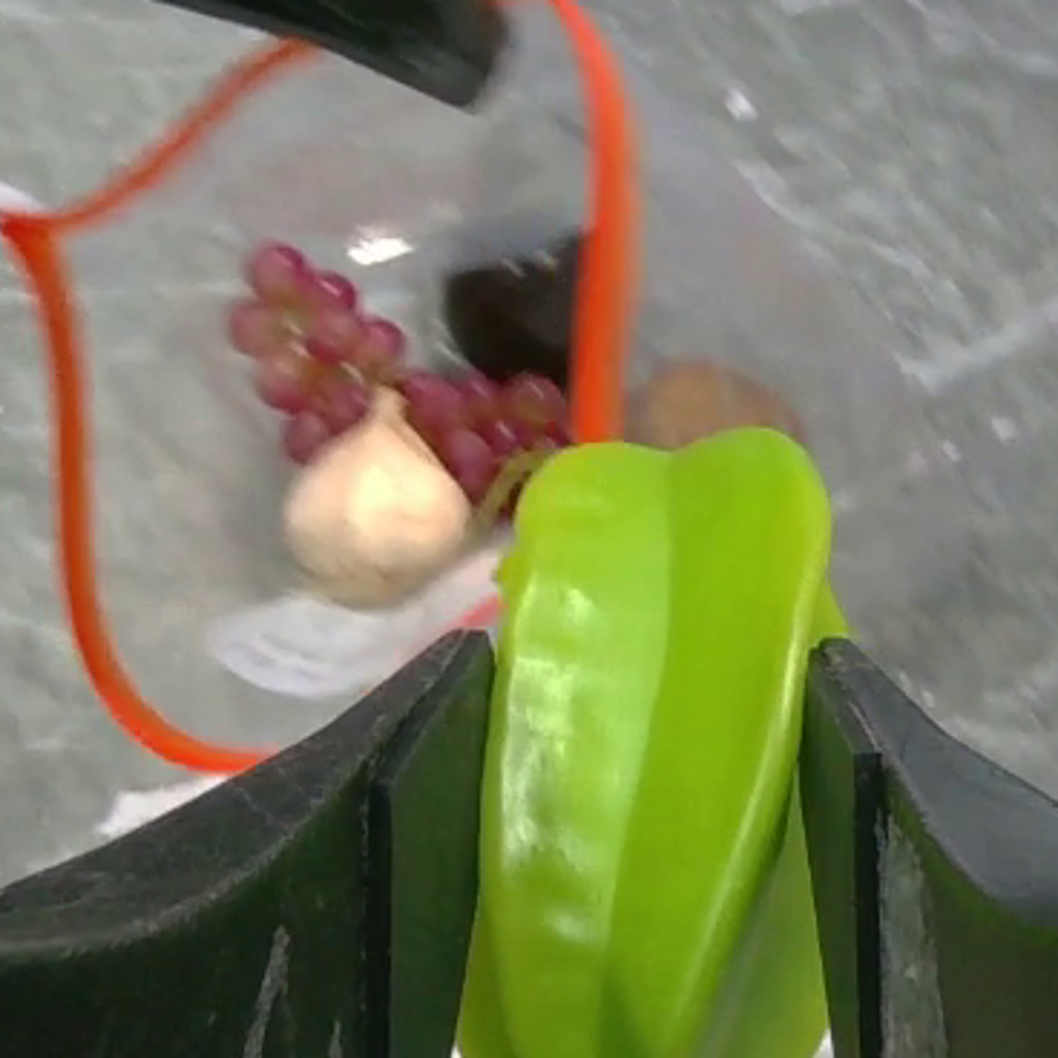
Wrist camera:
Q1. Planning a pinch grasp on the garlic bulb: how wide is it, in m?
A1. 0.047 metres.

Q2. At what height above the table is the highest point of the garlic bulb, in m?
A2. 0.092 metres.

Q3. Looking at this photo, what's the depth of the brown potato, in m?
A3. 0.454 metres.

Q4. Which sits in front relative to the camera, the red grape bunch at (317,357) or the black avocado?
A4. The red grape bunch.

